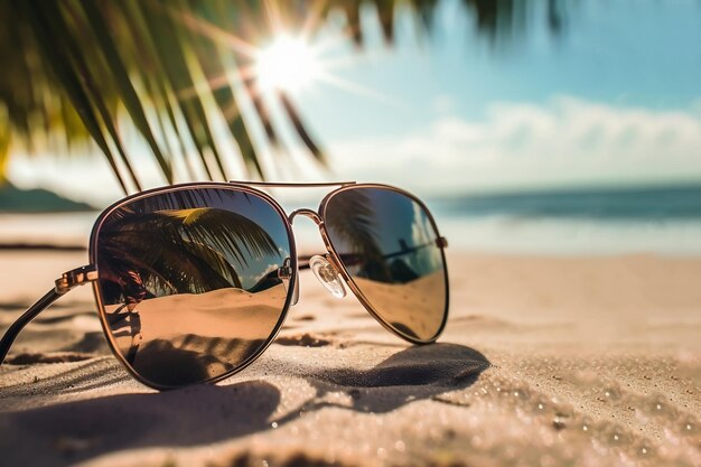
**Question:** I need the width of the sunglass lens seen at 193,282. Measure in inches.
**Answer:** Approximately 2.2 in

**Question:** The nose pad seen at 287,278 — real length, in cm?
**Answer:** Approximately 1.3 cm

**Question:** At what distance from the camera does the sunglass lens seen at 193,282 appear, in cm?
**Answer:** Approximately 24.3 cm

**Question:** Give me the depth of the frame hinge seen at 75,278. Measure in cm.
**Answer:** Approximately 22.7 cm

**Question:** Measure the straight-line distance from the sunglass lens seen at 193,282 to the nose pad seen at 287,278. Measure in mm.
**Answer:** Approximately 35 mm

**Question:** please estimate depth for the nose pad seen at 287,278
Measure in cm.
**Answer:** Approximately 27.0 cm

